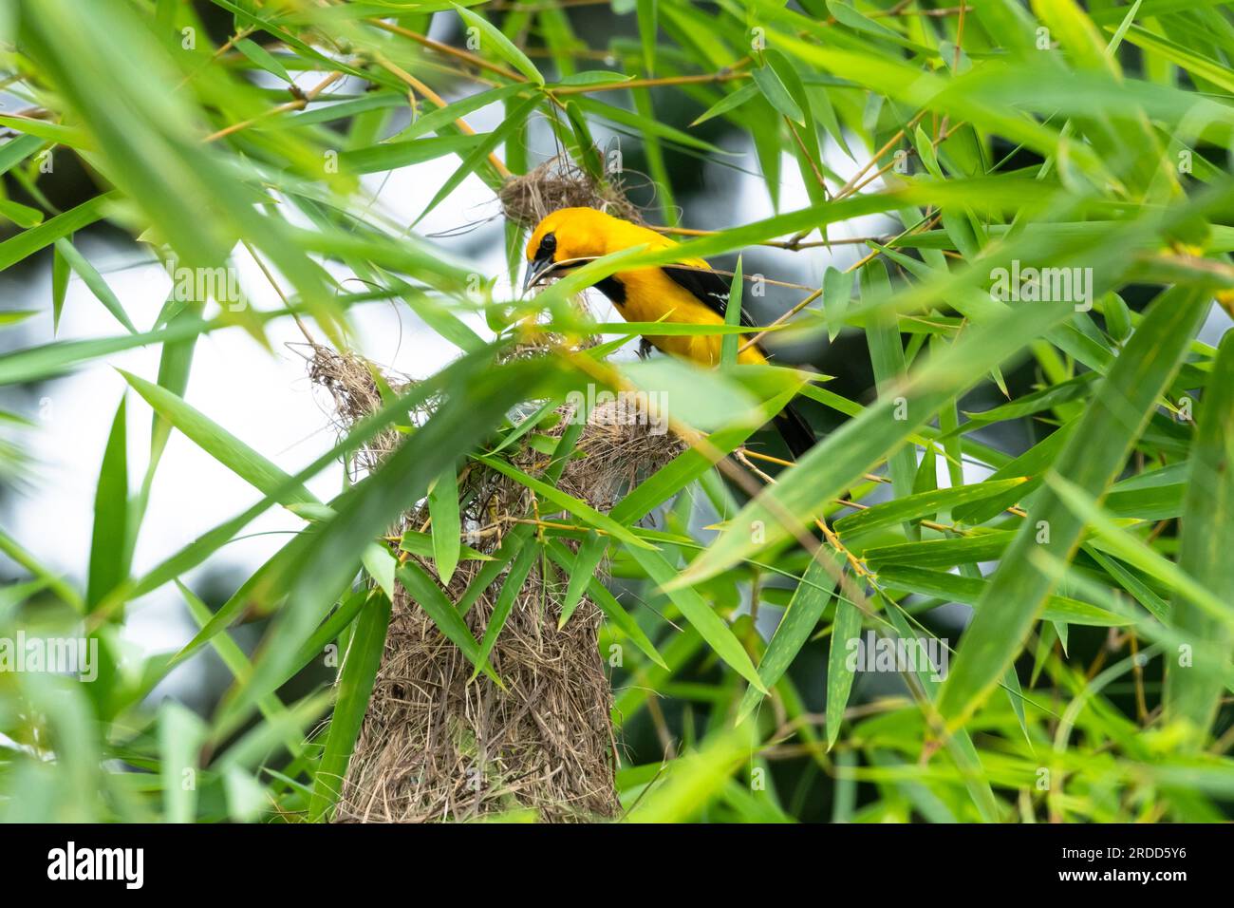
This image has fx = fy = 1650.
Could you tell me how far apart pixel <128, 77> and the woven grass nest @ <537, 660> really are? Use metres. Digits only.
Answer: 0.355
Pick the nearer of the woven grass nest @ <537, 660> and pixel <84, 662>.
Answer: pixel <84, 662>
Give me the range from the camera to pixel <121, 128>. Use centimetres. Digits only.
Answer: 48.8
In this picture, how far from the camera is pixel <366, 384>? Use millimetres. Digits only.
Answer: 775
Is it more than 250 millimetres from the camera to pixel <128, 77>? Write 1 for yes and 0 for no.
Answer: 1
